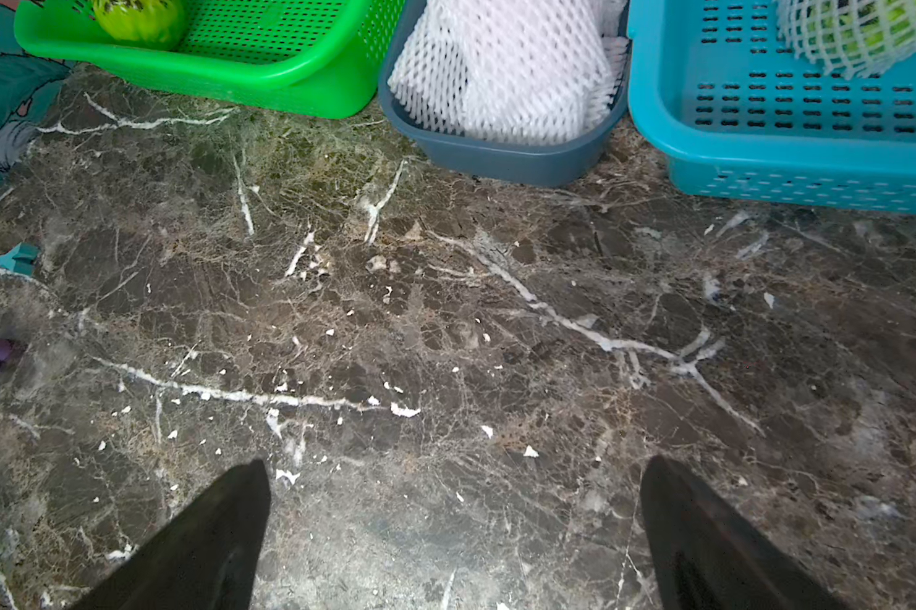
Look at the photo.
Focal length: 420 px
Operator: Would a 39cm advance of the TCP along its approach vector fall short of the blue basket located at column 908, row 122? Reply YES or NO.
Robot: NO
Operator: Is the blue basket located at column 908, row 122 to your left, gripper-wise? Reply YES or NO.
Robot: NO
Operator: Teleop question: on the wrist feed, do I drive up or down to aim at the blue basket located at column 908, row 122?
Robot: Up
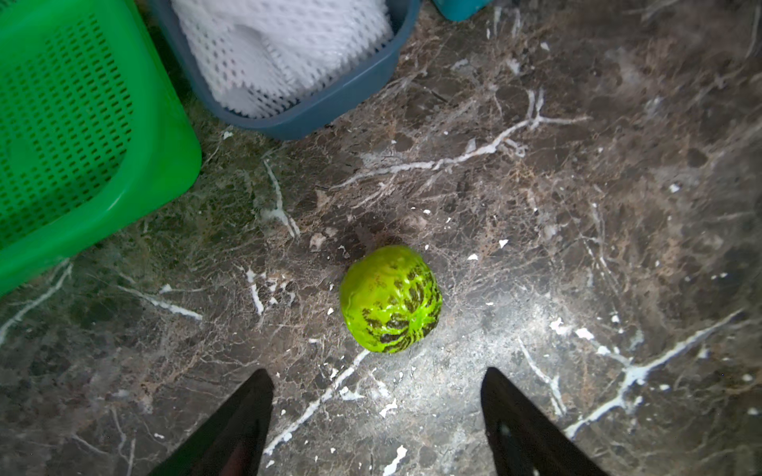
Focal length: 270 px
Operator: Would a 27cm advance of the TCP along its approach vector fall short of the green basket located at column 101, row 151? Reply YES or NO.
Robot: NO
Operator: Is the green basket to your left, gripper-wise? Reply YES or NO.
Robot: YES
Operator: Teleop question: on the wrist feed, do I drive up or down to aim at the green basket?
Robot: Up
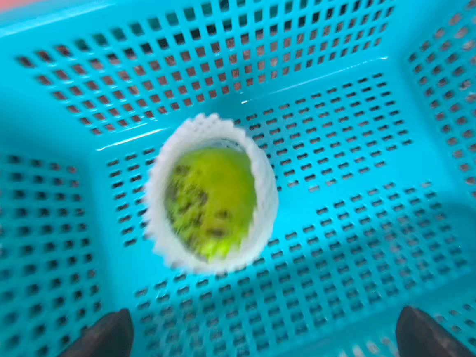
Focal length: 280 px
Operator: Would a 10cm advance of the TCP along its approach vector fall short of the blue basket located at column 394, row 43? Reply YES or NO.
Robot: YES
Operator: Is the blue basket to your left, gripper-wise? Reply YES or NO.
Robot: NO
Operator: Teleop question: on the wrist feed, do I drive up or down to aim at the blue basket?
Robot: Up
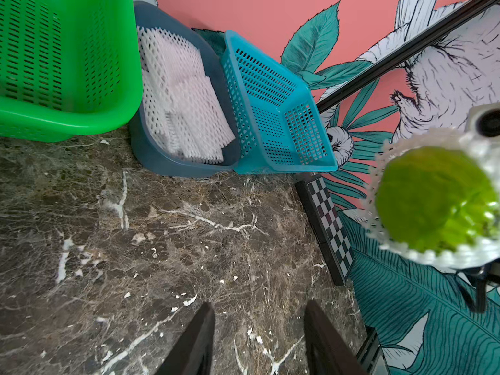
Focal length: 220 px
Operator: Would a 10cm advance of the TCP along its approach vector fall short of the green basket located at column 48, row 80? Reply YES or NO.
Robot: YES
Operator: Is the green basket to your left, gripper-wise? Reply YES or NO.
Robot: YES
Operator: Teleop question: on the wrist feed, do I drive up or down to aim at the green basket?
Robot: Up
